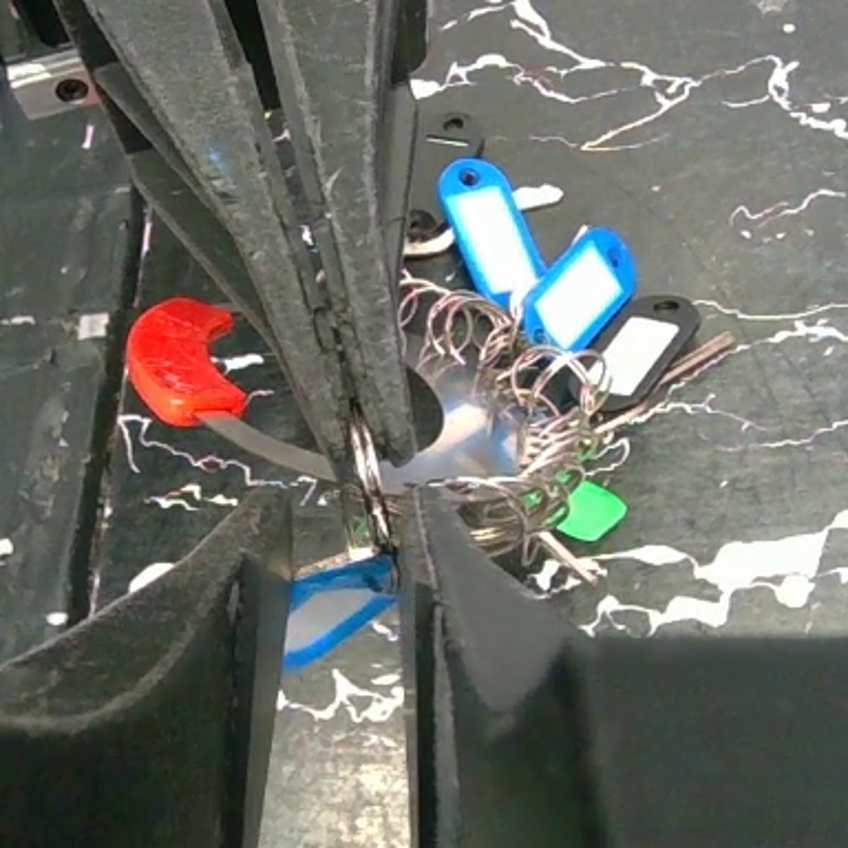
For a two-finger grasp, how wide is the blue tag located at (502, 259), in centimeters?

2.0 cm

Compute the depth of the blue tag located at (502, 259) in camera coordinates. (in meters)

0.267 m

